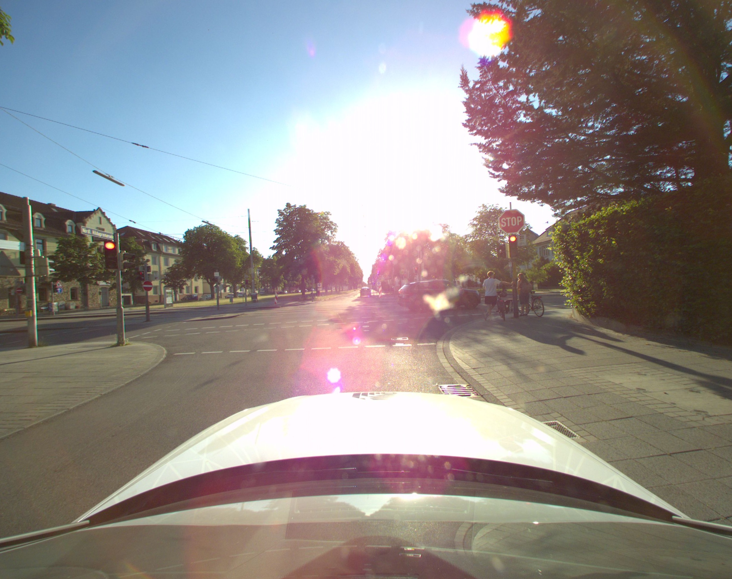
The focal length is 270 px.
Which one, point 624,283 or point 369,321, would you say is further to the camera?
point 369,321

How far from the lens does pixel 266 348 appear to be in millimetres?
7199

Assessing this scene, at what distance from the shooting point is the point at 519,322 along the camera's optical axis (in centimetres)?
912

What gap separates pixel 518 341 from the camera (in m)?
6.44

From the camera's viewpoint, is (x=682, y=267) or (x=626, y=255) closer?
(x=682, y=267)

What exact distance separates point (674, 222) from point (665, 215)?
0.19m

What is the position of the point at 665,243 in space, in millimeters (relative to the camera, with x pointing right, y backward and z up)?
(5584, -5194, 826)

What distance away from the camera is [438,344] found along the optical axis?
23.1 feet

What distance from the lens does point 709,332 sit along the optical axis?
4805 millimetres

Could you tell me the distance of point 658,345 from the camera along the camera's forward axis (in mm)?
5168

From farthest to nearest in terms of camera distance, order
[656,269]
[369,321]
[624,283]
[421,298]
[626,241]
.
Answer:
1. [421,298]
2. [369,321]
3. [624,283]
4. [626,241]
5. [656,269]

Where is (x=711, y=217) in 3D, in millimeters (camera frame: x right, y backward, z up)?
(5614, -4519, 1142)

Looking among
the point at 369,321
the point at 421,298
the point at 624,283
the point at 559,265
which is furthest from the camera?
the point at 421,298

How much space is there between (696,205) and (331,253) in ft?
141

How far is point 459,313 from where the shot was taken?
42.7 feet

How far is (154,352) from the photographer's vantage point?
7176 mm

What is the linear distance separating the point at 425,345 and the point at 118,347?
29.0ft

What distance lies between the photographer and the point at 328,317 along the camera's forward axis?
1377cm

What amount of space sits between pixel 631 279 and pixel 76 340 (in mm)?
17753

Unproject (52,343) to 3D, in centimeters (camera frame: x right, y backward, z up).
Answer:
(-1176, -1012, -203)

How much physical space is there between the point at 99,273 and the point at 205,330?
117 feet

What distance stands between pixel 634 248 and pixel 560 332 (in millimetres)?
2401

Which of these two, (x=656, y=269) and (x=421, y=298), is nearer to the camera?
(x=656, y=269)
